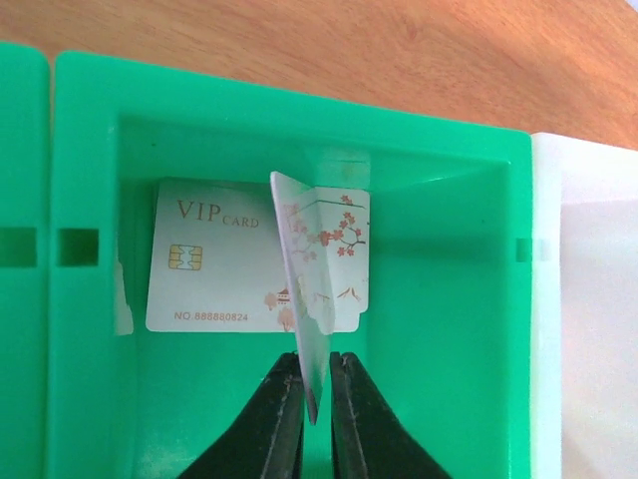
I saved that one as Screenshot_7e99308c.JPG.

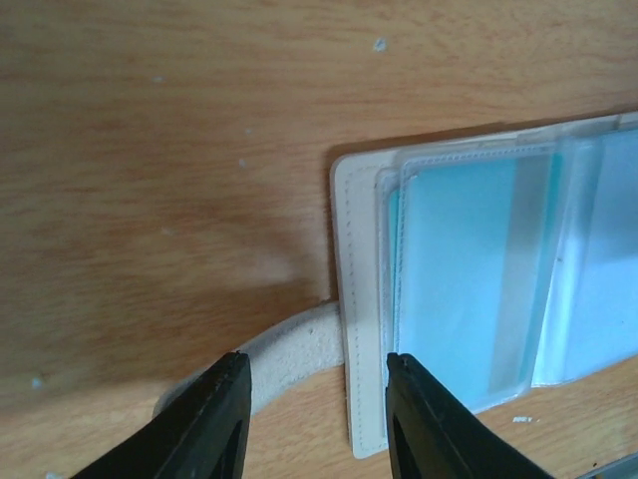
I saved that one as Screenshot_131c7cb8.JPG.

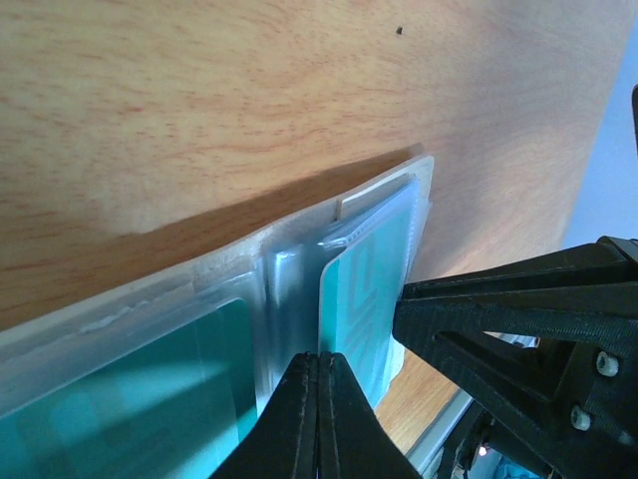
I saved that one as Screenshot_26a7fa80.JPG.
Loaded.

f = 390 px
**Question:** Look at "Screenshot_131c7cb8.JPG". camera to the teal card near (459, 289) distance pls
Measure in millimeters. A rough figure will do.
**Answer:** 121 millimetres

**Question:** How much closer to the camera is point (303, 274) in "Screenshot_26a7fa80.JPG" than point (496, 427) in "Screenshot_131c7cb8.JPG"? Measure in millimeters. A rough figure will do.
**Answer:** 63 millimetres

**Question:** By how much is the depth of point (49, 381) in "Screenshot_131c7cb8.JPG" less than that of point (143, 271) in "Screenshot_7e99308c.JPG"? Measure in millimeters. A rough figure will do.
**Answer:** 46 millimetres

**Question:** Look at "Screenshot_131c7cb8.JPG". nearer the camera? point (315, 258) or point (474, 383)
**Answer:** point (315, 258)

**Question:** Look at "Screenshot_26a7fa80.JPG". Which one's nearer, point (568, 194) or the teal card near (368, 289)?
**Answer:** the teal card near (368, 289)

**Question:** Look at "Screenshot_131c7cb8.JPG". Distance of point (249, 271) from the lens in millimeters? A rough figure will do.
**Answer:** 101 millimetres

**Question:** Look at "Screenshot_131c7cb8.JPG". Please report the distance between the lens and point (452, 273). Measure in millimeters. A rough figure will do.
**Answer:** 118 millimetres

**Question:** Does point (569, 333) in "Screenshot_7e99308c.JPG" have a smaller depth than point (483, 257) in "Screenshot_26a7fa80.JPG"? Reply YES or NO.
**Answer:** YES

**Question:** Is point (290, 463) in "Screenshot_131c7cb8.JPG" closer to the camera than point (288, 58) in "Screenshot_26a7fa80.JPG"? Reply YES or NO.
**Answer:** NO

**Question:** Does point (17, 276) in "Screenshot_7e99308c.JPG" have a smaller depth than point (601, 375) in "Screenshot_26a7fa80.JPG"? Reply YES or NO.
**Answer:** YES

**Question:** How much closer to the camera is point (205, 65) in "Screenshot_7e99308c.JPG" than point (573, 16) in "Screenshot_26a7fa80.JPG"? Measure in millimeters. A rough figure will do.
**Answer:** 89 millimetres

